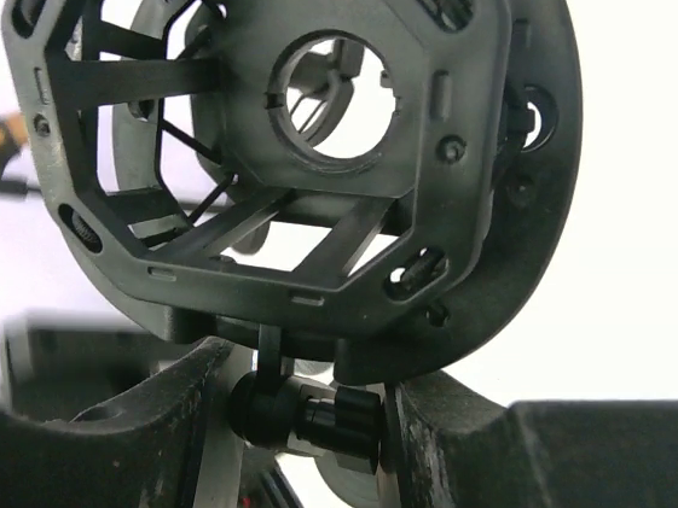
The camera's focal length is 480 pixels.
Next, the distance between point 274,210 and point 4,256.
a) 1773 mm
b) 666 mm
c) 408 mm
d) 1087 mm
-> b
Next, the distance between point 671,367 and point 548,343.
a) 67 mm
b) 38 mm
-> a
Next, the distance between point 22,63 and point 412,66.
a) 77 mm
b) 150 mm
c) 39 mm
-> a
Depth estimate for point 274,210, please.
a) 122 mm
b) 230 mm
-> a
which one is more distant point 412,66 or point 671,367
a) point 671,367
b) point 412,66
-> a
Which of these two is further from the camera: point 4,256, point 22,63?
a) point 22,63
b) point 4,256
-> b
